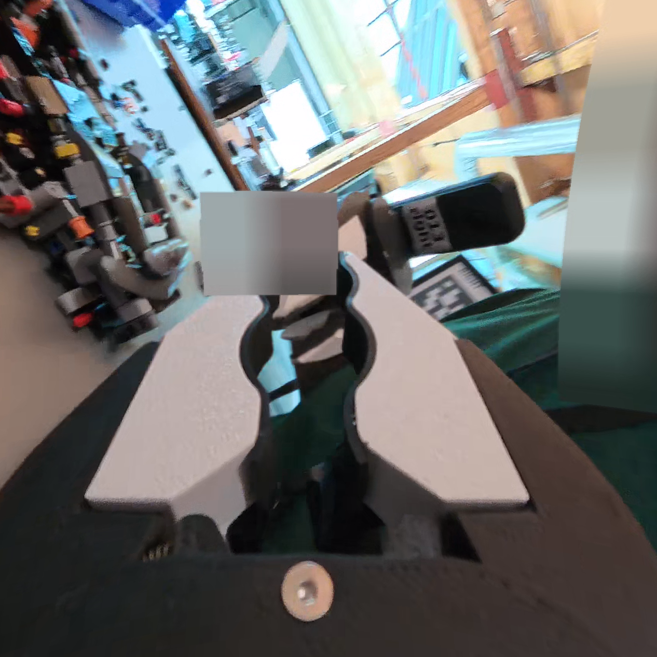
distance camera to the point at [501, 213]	260 millimetres
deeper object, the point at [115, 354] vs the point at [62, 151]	The point at [115, 354]
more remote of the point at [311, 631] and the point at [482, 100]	The point at [482, 100]
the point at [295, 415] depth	312 millimetres
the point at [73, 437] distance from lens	72 millimetres
